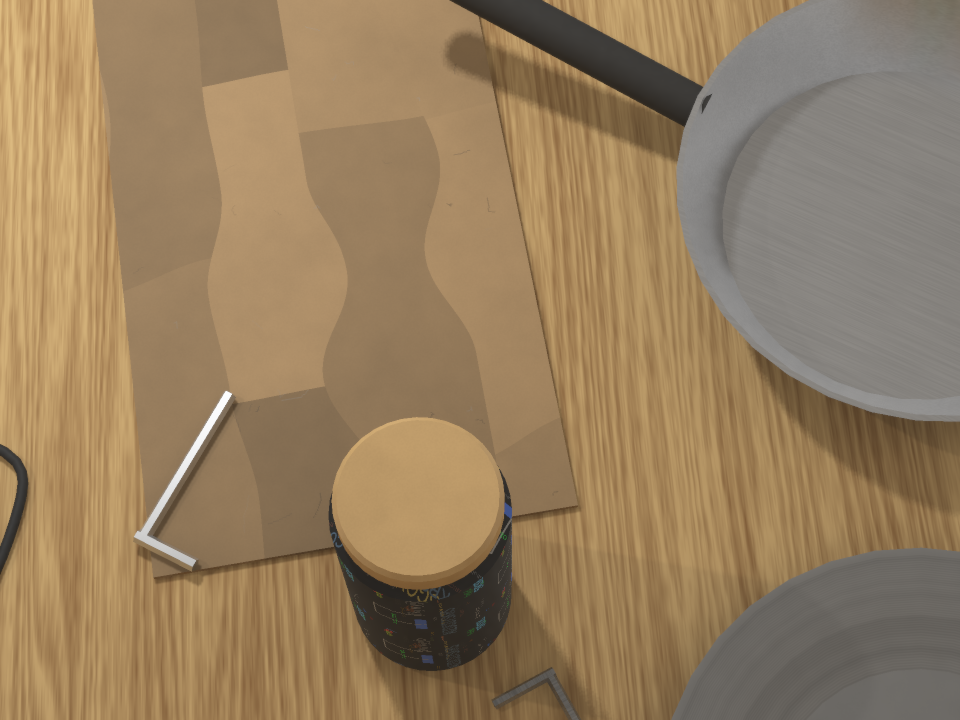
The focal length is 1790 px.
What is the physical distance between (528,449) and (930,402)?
0.640 feet

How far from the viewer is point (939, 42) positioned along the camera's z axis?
93.1 centimetres

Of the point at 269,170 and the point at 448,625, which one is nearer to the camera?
the point at 448,625

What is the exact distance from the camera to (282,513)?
856mm

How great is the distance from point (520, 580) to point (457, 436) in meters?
0.155

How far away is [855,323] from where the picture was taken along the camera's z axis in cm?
88.9

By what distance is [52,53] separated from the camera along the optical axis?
96.1 cm

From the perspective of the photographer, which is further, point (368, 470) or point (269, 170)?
point (269, 170)

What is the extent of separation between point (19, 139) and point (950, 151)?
1.592 feet

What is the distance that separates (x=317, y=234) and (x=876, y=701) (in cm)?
35.7

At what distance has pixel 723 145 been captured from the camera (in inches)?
35.94

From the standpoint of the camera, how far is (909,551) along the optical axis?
0.825m

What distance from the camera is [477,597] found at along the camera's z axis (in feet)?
2.399

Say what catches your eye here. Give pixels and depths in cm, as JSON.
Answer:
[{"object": "hex key", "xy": [176, 485], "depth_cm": 85.6}]

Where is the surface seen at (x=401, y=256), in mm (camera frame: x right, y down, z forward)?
(-40, -52, 908)

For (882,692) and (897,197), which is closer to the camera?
(882,692)

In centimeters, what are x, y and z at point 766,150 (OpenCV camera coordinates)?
(14.8, -10.8, 92.7)

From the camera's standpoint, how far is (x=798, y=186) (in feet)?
3.014
